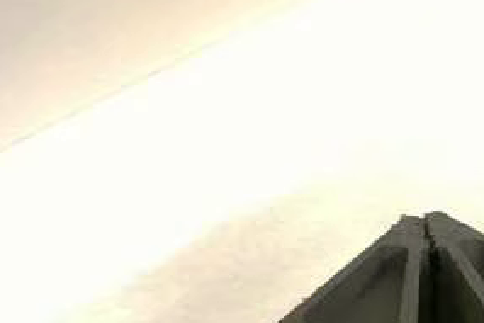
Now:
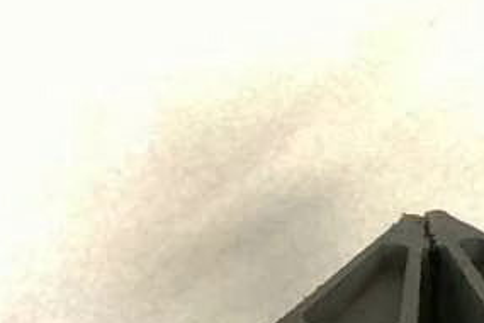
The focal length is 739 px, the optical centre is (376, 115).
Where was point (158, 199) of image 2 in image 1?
[256, 281]
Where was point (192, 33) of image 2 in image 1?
[300, 166]
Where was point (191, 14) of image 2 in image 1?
[302, 153]
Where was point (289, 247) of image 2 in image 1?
out of view
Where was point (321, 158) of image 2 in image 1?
hidden
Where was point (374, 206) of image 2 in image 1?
hidden
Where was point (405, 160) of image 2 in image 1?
hidden
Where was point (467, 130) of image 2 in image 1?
hidden
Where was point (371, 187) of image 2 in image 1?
hidden
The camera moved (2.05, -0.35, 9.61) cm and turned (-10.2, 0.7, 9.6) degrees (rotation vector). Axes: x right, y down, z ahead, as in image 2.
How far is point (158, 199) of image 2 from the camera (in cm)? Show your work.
Match in image 1: (256, 281)
Lens distortion: small
With the camera's turn undone = (256, 281) rotated by (10.2, -0.7, -9.6) degrees = (268, 165)
Shift in x = 268 - 158 = 110 px
Pixels from centre = 268 - 376 = -108 px
Depth = (focal length * move right - pixels from centre * move ahead) / shift = (739 * 2.05 - (-108) * 9.61) / 110 = (1514.95 - (-1037.88)) / 110 = 2552.83 / 110 = 23.2 cm
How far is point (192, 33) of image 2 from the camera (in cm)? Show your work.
Match in image 1: (300, 166)
Lens distortion: small
With the camera's turn undone = (300, 166) rotated by (10.2, -0.7, -9.6) degrees = (289, 47)
Shift in x = 289 - 192 = 97 px
Pixels from centre = 289 - 376 = -87 px
Depth = (focal length * move right - pixels from centre * move ahead) / shift = (739 * 2.05 - (-87) * 9.61) / 97 = (1514.95 - (-836.07)) / 97 = 2351.02 / 97 = 24.2 cm
